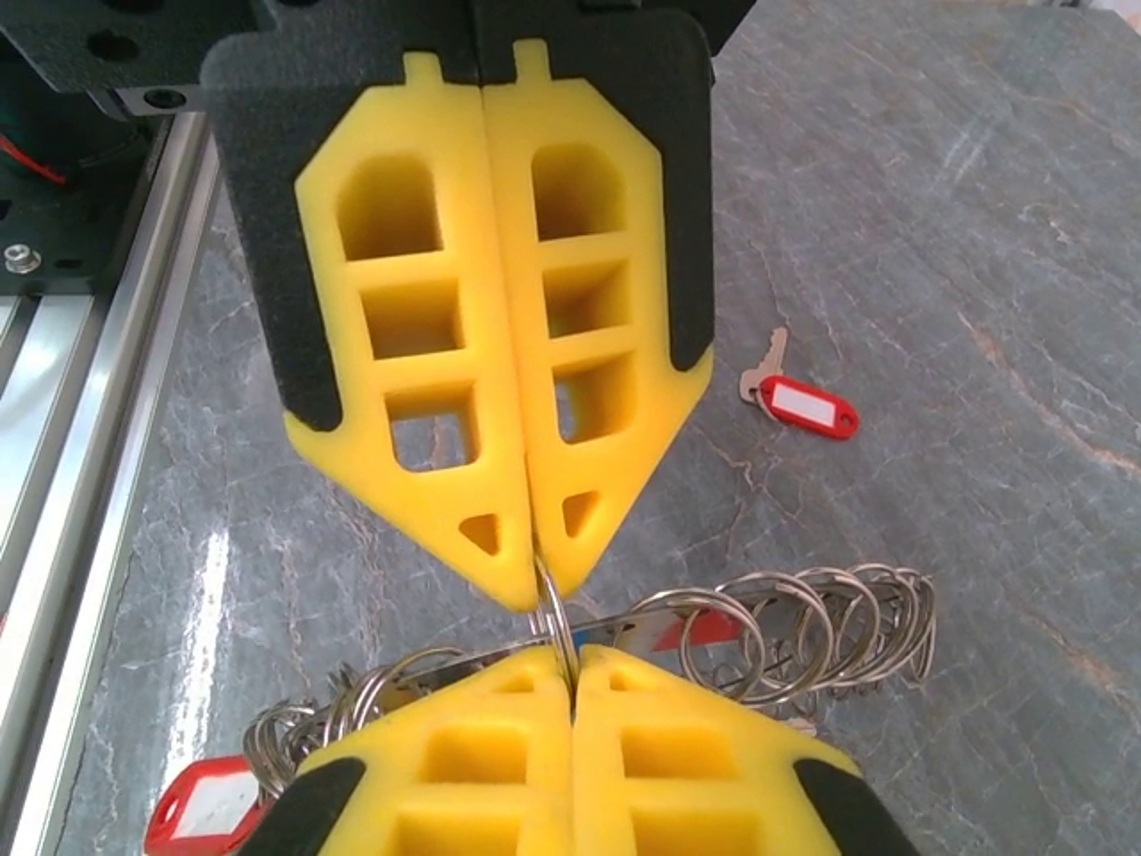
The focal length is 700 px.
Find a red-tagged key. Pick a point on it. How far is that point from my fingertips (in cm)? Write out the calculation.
Where the fingertips would meet: at (580, 684), depth ≈ 9.3 cm
Red-tagged key: at (803, 405), depth ≈ 31.8 cm
Forward = object depth − fingertip depth = 31.8 − 9.3 = 22.5 cm
Right of the fingertips ≈ 10.3 cm
Down from the fingertips ≈ -4.3 cm
Straight-line distance = √(forward² + right² + down²) = √(22.5² + 10.3² + (-4.3)²) = 25.1 cm
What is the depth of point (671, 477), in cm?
29.4
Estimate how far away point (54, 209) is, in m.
0.328
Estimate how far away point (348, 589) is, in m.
0.253
